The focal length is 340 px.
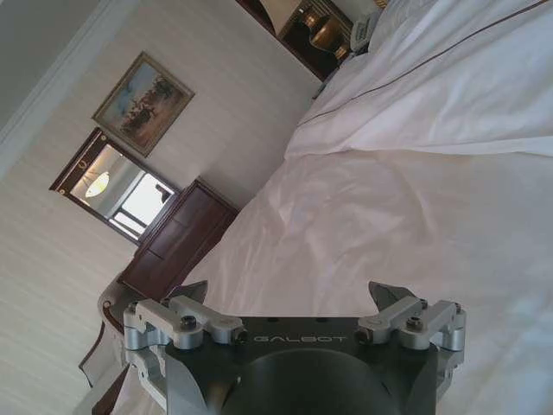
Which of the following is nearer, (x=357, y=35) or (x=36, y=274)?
(x=357, y=35)

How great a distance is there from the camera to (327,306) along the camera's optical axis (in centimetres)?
50.5

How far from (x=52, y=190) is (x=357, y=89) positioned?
3.260m

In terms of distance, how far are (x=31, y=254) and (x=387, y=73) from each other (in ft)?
12.020

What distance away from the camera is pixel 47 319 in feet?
10.949

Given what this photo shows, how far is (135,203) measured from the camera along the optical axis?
10.874 feet

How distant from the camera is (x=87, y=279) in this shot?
10.993 feet

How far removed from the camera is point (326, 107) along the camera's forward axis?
1.057m

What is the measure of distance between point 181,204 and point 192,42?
156.2 cm

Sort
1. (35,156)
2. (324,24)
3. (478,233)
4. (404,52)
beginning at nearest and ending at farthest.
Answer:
(478,233) → (404,52) → (324,24) → (35,156)

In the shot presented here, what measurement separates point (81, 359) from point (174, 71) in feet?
9.987

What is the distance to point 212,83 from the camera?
328.6 cm

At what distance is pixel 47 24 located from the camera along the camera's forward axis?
2583mm

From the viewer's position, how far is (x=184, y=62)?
10.550 feet

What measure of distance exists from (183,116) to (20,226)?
186.6 cm

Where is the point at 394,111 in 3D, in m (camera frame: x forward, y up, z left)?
(0.590, 0.172, -0.213)

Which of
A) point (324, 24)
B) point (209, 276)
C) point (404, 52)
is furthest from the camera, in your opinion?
point (324, 24)

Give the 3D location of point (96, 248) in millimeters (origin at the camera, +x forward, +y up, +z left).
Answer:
(3323, -377, 1741)

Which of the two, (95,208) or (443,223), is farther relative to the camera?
(95,208)

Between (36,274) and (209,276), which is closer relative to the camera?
(209,276)

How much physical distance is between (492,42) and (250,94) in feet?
10.331

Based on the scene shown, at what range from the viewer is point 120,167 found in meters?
3.239

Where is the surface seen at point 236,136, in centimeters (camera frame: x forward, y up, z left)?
(339.8, 74.4, 36.6)
